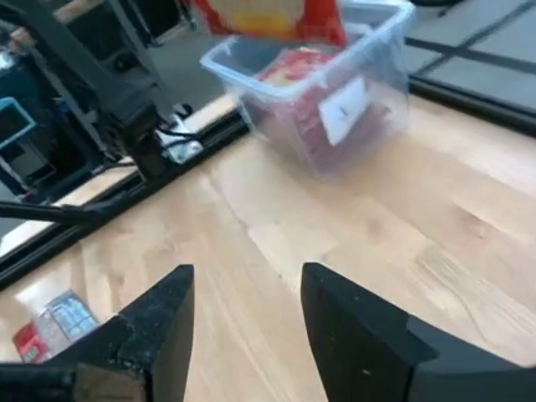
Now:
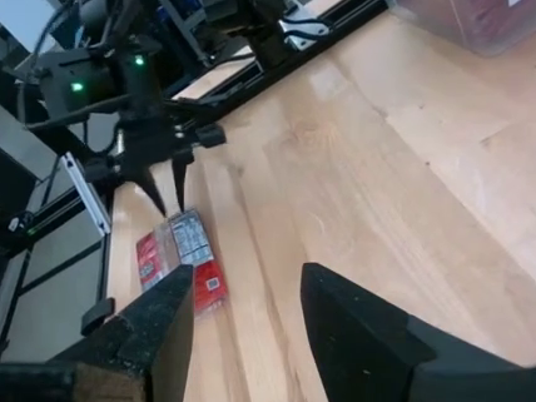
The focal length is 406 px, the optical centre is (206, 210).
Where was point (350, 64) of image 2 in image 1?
[219, 179]
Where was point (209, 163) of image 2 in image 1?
[91, 270]
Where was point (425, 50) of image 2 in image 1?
[278, 171]
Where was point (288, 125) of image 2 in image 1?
[166, 235]
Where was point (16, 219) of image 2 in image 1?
out of view
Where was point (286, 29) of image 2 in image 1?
[166, 142]
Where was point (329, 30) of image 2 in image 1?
[203, 147]
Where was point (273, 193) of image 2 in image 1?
hidden
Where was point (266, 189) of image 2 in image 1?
hidden
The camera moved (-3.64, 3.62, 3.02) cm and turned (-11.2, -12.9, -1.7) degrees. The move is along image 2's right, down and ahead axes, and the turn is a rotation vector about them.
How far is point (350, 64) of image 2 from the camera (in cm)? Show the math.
Match in image 1: (219, 179)
Lens distortion: small
Corrected for the turn = (219, 179) rotated by (11.2, 12.9, 1.7) degrees = (317, 96)
Parallax in x = 317 − 350 = -33 px
Pixels from centre = 317 − 206 = 111 px
Depth = (focal length × move right − pixels from centre × move ahead) / parallax = (406 × (-3.64) − 111 × 3.02) / (-33) = (-1477.84 − 335.22) / (-33) = -1813.06 / (-33) = 54.9 cm
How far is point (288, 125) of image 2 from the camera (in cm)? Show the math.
Match in image 1: (166, 235)
Lens distortion: small
Corrected for the turn = (166, 235) rotated by (11.2, 12.9, 1.7) degrees = (259, 155)
Parallax in y = 155 − 125 = 30 px
Pixels from centre = 155 − 210 = -55 px
Depth = (focal length × move down − pixels from centre × move ahead) / parallax = (406 × 3.62 − (-55) × 3.02) / 30 = (1469.72 − (-166.1)) / 30 = 1635.82 / 30 = 54.5 cm
